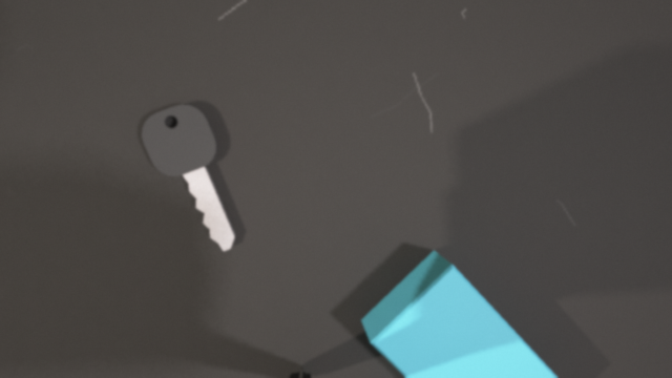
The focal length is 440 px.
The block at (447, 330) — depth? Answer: 0.14 m
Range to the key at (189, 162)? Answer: 0.14 m
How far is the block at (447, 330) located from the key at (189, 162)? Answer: 0.10 m
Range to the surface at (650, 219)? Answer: 0.16 m
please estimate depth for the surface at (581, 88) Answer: 0.15 m
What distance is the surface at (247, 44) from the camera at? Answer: 0.14 m
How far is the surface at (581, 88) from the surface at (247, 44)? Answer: 0.11 m
